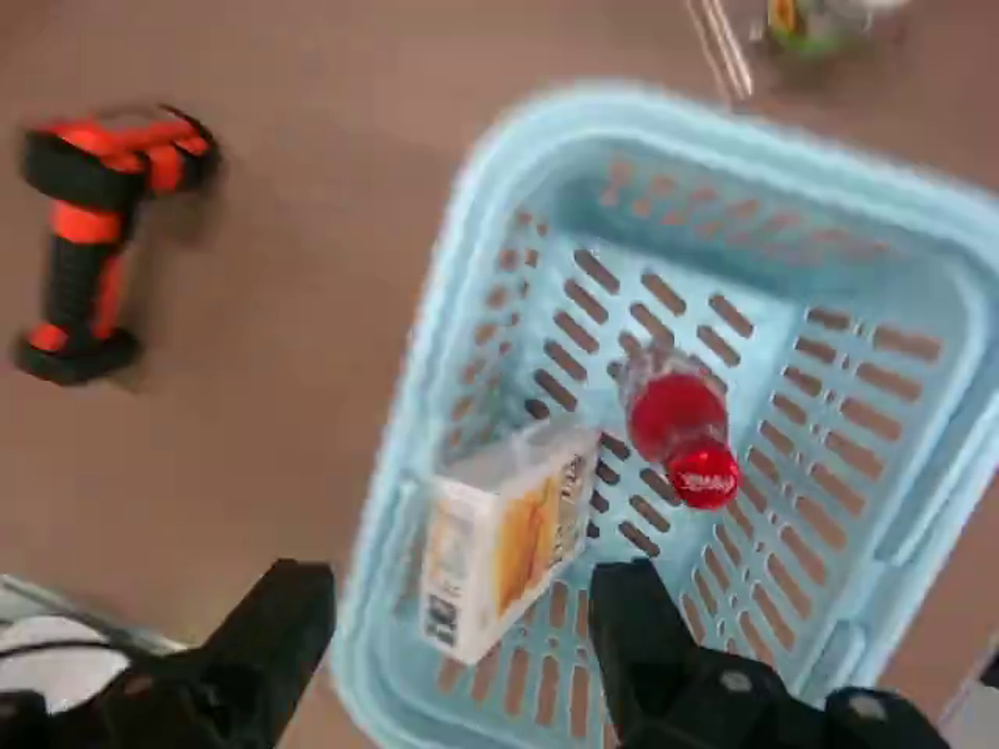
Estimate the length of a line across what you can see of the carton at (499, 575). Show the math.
True size ≈ 12.5 cm
Edge pixels: (488, 653), (520, 431)
Apparent size = √((520 − 488)² + (653 − 431)²) = 224 px
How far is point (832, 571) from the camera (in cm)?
28.3
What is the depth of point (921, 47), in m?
0.36
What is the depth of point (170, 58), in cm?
41.1
